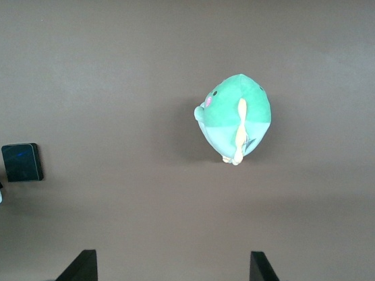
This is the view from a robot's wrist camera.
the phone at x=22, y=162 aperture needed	80 mm
